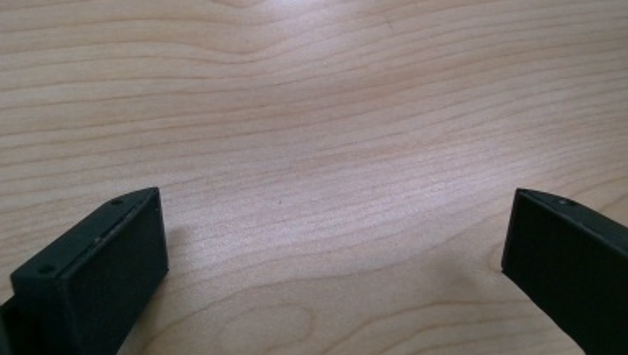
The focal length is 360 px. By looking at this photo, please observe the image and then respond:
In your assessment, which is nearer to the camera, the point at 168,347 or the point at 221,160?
the point at 168,347

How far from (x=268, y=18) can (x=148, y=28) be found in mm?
45

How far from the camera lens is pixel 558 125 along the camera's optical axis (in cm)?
13.1

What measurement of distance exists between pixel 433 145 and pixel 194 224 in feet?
0.265

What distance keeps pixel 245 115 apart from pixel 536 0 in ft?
0.467

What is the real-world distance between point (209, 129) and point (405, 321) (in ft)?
0.270

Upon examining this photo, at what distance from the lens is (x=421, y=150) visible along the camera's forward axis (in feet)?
0.395

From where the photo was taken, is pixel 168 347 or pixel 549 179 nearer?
pixel 168 347

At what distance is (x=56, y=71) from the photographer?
0.392 ft

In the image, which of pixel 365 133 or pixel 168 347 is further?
pixel 365 133

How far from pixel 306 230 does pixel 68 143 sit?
0.079 meters

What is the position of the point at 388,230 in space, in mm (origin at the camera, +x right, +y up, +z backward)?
(22, -16, -106)

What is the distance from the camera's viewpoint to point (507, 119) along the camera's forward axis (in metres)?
0.130

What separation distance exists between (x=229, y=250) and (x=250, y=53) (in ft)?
0.242

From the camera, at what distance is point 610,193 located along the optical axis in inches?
4.75

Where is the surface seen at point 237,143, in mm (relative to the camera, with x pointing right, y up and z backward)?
(-25, 11, -114)

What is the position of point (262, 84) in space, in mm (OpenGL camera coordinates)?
(-18, 33, -126)

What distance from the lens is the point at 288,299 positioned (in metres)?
0.095

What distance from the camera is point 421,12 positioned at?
0.152 m

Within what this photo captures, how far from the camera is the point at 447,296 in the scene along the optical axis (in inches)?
3.93

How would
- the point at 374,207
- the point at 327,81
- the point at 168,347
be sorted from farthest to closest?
the point at 327,81
the point at 374,207
the point at 168,347

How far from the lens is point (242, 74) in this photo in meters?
0.127

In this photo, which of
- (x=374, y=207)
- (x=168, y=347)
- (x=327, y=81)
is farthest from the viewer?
(x=327, y=81)
